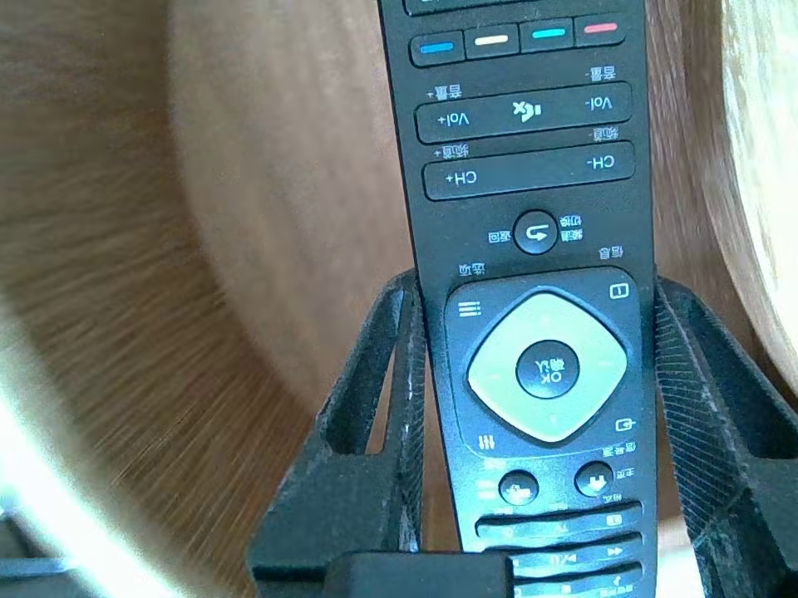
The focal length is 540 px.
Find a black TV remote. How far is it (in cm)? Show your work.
Position in the image: (521, 77)
Edge pixels: (424, 302), (652, 293)
Span in pixels = √((652 - 424)² + (302 - 293)²) = 228 px
Physical span ≈ 4.7 cm
Distance from the camera = focal length · physical span / span in pixels = 540 · 4.7 / 228 = 11.1 cm
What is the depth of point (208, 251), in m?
0.218
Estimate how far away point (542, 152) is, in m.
0.106
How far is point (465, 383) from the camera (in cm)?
11.3
